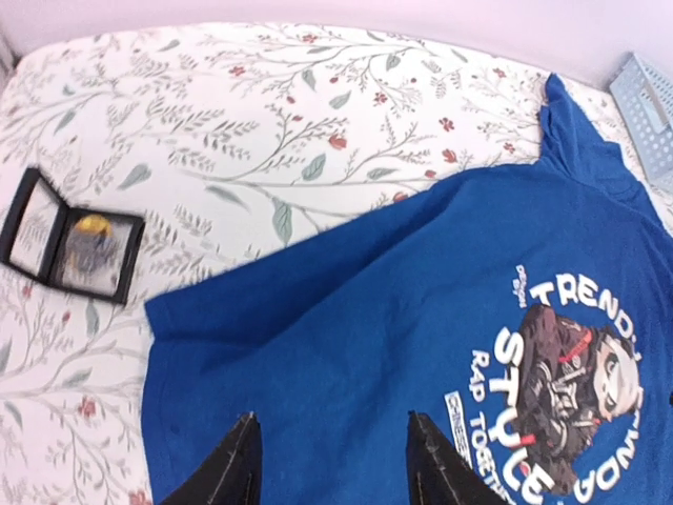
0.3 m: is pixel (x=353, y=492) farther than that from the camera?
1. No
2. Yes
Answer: 1
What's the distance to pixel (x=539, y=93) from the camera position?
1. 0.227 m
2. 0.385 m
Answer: 2
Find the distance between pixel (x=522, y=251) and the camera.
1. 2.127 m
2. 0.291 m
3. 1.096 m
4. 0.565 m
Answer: 2
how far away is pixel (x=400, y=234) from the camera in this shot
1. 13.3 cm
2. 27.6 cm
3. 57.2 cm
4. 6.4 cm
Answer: 2
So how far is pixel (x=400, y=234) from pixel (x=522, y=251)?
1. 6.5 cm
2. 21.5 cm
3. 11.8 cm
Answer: 3
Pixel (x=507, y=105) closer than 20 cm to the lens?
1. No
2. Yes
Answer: 1
